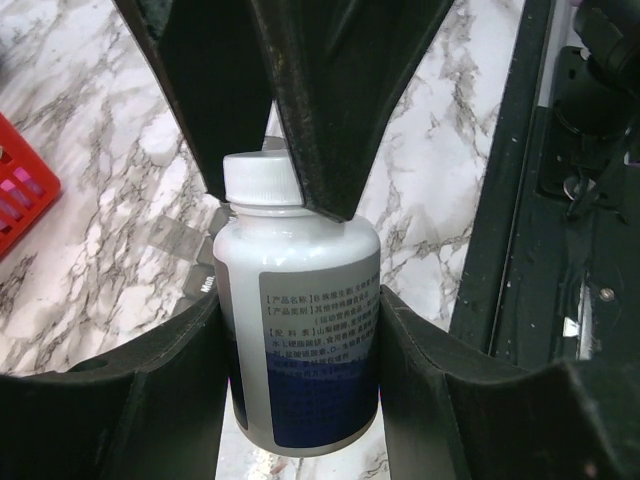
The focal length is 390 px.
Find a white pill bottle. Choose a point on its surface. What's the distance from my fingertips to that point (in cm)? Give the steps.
Where the fingertips would meet: pixel (305, 294), depth ≈ 14.9 cm
White pill bottle: pixel (301, 330), depth ≈ 10.1 cm
Forward = object depth - fingertip depth = 10.1 - 14.9 = -4.8 cm
Right of the fingertips ≈ 0.1 cm
Down from the fingertips ≈ 0.3 cm
Distance = sqrt(forward^2 + right^2 + down^2) = sqrt((-4.8)^2 + 0.1^2 + 0.3^2) = 4.8 cm
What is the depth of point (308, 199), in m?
0.093
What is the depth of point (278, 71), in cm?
7.9
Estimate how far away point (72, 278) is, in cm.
35.2
